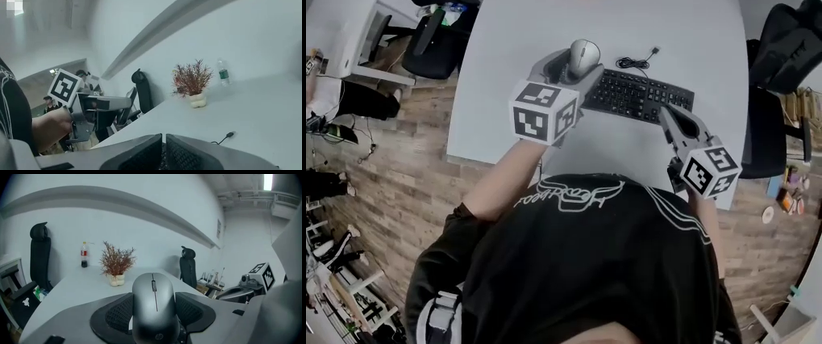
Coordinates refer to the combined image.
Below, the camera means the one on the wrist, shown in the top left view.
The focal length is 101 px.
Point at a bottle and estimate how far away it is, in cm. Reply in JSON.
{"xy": [222, 74], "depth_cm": 68.7}
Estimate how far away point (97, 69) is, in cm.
238.8
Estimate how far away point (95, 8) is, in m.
1.489
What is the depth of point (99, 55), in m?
1.991
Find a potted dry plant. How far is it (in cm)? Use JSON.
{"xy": [192, 82], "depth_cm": 52.7}
